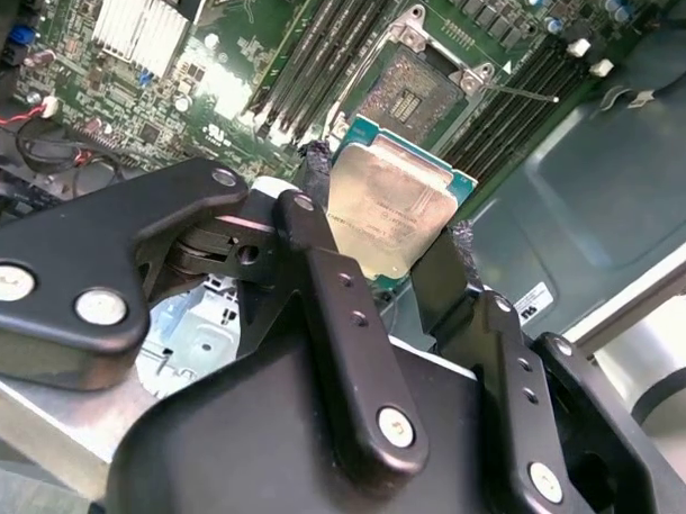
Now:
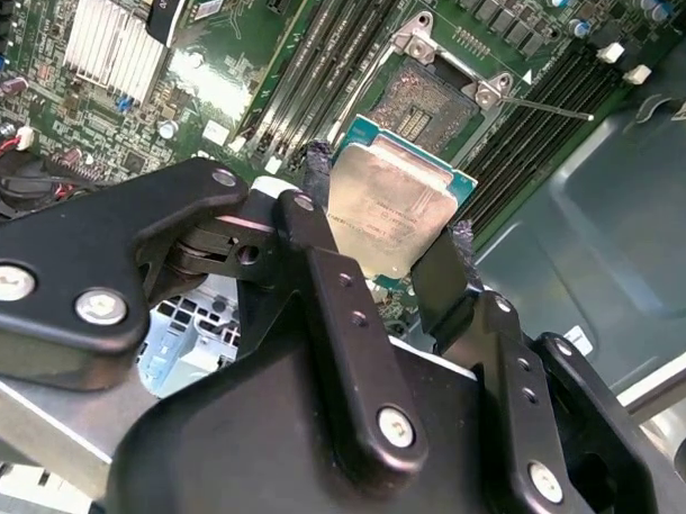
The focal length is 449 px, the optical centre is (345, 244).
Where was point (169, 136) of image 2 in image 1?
[183, 110]
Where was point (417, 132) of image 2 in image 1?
[409, 113]
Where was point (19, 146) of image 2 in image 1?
[44, 114]
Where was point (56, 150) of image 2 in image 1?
[78, 119]
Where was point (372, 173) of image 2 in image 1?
moved
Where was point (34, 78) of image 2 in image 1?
[62, 51]
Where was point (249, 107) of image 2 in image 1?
[258, 85]
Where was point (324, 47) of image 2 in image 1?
[327, 33]
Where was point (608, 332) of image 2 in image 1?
[567, 286]
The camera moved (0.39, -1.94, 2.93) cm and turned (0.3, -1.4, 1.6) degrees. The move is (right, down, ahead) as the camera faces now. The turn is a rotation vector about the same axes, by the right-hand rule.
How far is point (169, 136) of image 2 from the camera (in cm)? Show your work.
Match in image 1: (183, 110)
Lens distortion: small
Without the rotation = (183, 110) rotated by (-0.3, 1.4, -1.6) degrees = (192, 118)
Disparity in x = 192 − 169 = 23 px
Pixels from centre = 192 − 345 = -153 px
Depth = (focal length × move right − pixels from centre × move ahead) / disparity = (449 × 0.39 − (-153) × 2.93) / 23 = (175.11 − (-448.29)) / 23 = 623.4 / 23 = 27.1 cm
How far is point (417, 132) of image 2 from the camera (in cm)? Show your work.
Match in image 1: (409, 113)
Lens distortion: small
Without the rotation = (409, 113) rotated by (-0.3, 1.4, -1.6) degrees = (416, 113)
Disparity in y = 113 − 132 = -19 px
Pixels from centre = 113 − 244 = -131 px
Depth = (focal length × move down − pixels from centre × move ahead) / disparity = (449 × (-1.94) − (-131) × 2.93) / (-19) = (-871.06 − (-383.83)) / (-19) = -487.23 / (-19) = 25.6 cm
